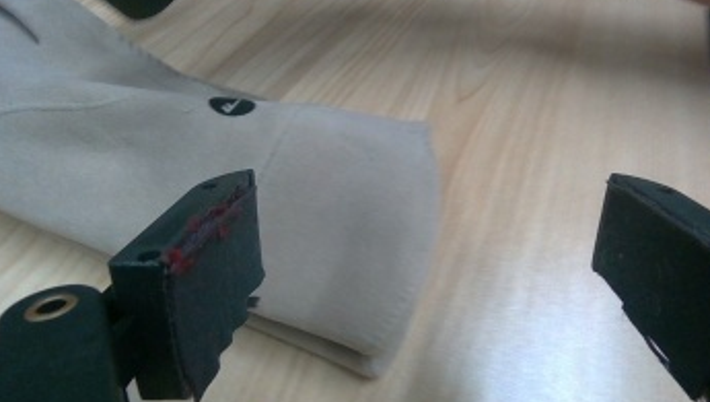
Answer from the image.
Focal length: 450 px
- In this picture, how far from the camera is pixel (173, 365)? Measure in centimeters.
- 6.5 cm
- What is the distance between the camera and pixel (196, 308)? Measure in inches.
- 2.8 in
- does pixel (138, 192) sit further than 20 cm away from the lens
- No
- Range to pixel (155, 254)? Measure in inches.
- 2.6 in
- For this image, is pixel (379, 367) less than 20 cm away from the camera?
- Yes
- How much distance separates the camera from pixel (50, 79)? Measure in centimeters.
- 14.1 cm
